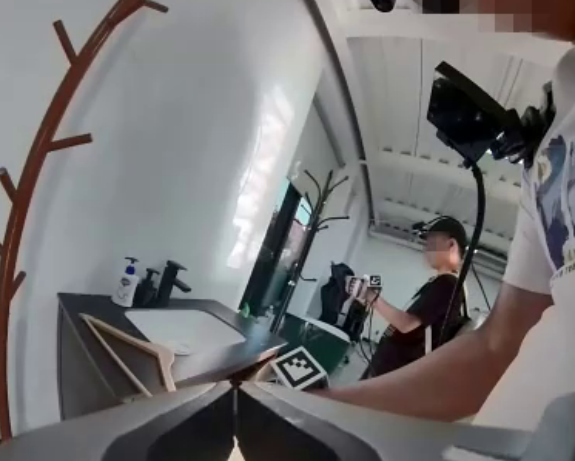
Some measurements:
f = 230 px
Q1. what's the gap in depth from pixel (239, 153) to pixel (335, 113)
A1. 129 cm

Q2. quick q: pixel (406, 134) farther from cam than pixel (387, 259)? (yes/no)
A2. no

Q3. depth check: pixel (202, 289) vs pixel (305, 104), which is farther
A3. pixel (305, 104)

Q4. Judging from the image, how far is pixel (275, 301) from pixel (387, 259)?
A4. 316 cm

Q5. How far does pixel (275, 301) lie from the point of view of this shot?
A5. 253 cm

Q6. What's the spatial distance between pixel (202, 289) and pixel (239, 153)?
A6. 71 cm

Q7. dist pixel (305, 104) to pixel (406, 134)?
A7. 184 cm

